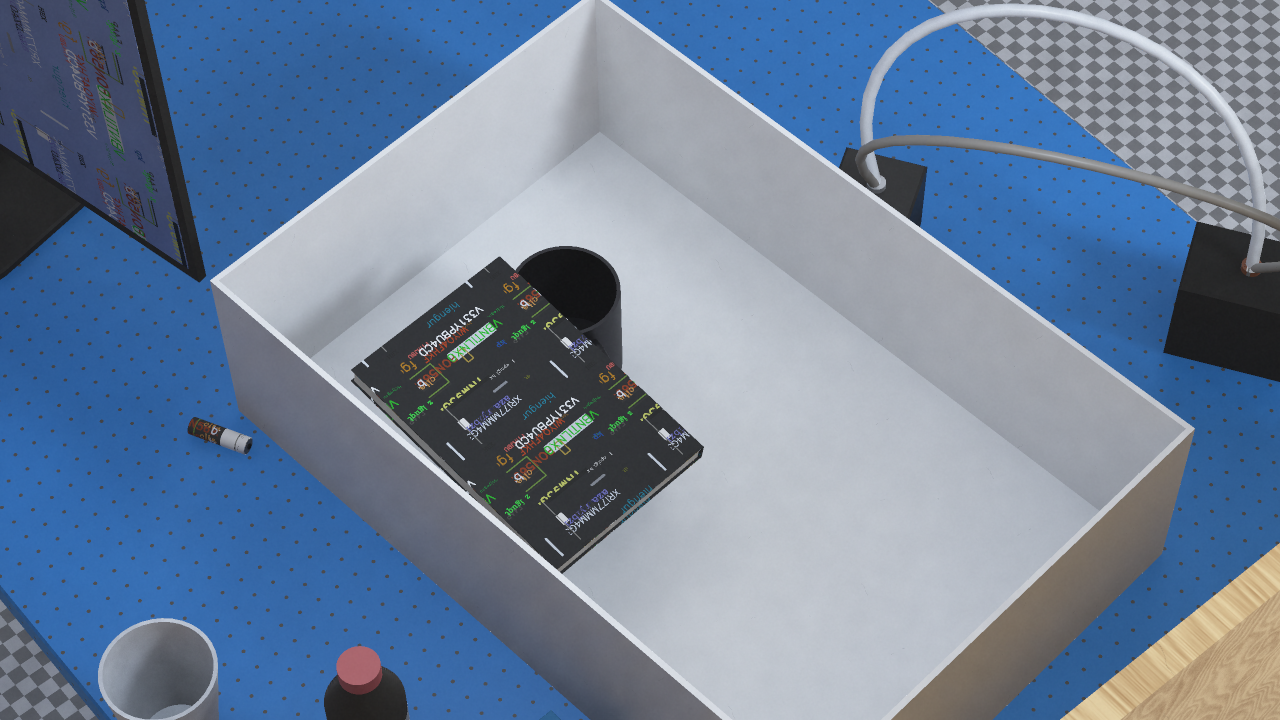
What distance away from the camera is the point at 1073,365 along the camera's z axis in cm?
207.8

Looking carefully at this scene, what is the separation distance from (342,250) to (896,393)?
1.463 feet

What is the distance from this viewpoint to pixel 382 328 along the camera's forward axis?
2.28m

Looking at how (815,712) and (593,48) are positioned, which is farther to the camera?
(593,48)

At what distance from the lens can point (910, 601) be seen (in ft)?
7.00

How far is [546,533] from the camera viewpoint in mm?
2054

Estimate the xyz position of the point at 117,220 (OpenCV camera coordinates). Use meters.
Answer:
(-0.409, -0.109, 2.241)

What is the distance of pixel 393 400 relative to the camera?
2097 mm

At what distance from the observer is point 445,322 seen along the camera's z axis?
7.002 feet

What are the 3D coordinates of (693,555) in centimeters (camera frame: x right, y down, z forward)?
(4.0, 14.7, 215.9)

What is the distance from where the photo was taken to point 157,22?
2.48 meters

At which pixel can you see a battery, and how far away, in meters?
(220,435), 2.214 meters

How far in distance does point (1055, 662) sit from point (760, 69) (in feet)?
2.01

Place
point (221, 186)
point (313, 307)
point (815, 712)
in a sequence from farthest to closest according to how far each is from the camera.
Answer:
point (221, 186) > point (313, 307) > point (815, 712)

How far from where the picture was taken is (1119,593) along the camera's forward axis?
2.13 metres

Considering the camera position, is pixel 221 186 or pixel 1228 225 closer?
pixel 221 186

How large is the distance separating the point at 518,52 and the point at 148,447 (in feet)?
1.38

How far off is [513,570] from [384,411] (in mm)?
179
